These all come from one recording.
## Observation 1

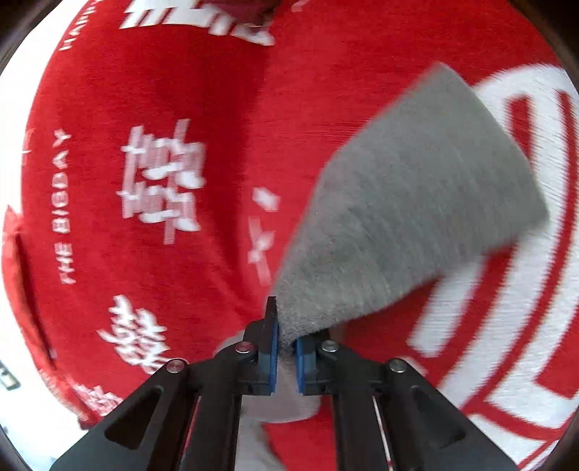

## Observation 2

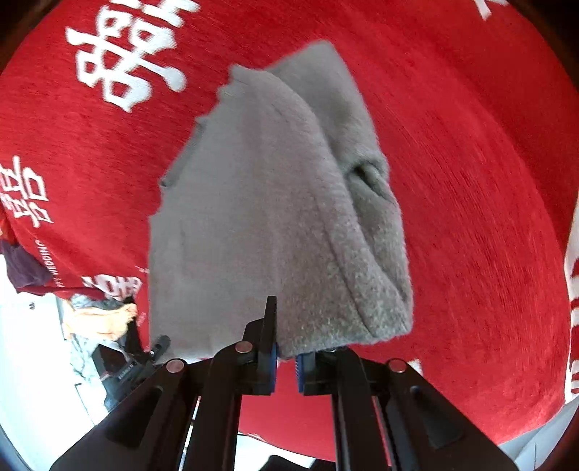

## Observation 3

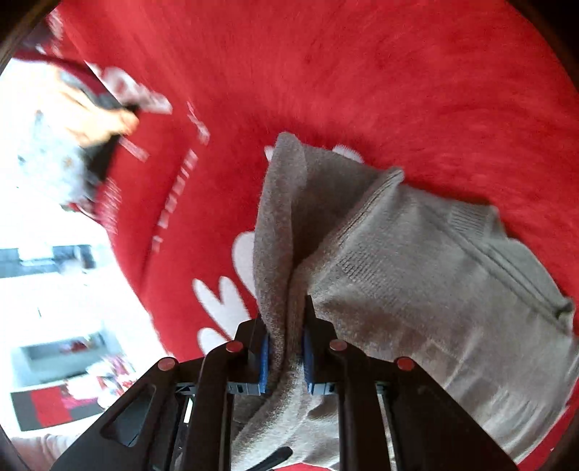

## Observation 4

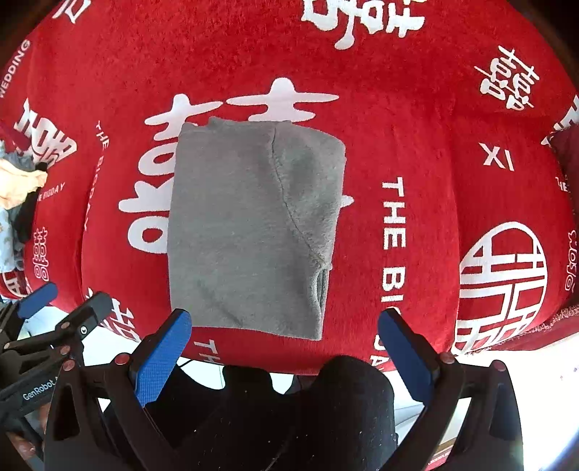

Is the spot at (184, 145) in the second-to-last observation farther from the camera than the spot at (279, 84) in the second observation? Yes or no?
yes

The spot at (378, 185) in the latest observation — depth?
about 27.7 cm

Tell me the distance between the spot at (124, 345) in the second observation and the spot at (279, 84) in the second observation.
about 112.7 cm

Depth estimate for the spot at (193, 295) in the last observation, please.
about 25.0 cm

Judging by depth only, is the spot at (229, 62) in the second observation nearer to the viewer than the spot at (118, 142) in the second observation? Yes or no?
yes

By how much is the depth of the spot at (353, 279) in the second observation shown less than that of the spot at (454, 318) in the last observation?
17.6 cm

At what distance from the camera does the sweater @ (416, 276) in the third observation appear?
about 13.7 cm

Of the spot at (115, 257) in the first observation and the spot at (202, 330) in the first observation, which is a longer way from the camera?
the spot at (202, 330) in the first observation

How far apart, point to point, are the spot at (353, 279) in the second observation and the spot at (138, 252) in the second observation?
about 56.3 cm

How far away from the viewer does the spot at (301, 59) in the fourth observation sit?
about 26.1 cm

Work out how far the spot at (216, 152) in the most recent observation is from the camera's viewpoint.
about 25.7 cm

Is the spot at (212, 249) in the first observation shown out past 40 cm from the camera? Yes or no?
no

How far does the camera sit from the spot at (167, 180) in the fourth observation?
about 31.8 cm

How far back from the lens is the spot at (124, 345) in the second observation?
about 75.8 cm

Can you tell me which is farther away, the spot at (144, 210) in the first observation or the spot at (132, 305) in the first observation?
the spot at (132, 305) in the first observation

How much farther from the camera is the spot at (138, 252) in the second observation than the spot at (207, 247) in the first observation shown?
13.7 cm

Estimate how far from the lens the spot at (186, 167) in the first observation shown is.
about 29.2 cm

